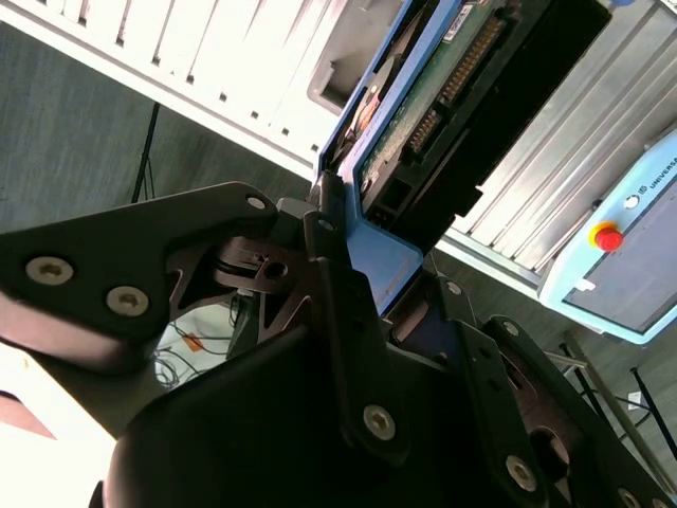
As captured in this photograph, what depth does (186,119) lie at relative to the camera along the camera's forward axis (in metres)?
1.294

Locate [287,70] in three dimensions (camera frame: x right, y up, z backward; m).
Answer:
(-0.056, 0.201, -0.464)

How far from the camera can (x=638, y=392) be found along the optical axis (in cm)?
190.8

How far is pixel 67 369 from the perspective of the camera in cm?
6.6

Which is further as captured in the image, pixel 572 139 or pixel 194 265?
pixel 572 139

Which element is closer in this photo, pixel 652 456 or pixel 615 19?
pixel 615 19

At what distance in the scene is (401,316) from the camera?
134mm

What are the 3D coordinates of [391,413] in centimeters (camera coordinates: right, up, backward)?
(0.9, -2.7, -6.9)

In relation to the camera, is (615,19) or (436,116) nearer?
(436,116)

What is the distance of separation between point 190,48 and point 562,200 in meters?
0.488

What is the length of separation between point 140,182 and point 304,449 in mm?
1307

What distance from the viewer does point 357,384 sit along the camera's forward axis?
0.231ft

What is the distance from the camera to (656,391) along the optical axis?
1.915m

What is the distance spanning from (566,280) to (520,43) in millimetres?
533

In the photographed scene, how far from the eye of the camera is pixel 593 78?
1.534 feet

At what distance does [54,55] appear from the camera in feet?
3.973

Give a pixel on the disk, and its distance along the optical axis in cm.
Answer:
[450,90], 11.3 cm

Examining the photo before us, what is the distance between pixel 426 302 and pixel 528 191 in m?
0.477

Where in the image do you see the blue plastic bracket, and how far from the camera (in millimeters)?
(383, 248), 129 millimeters
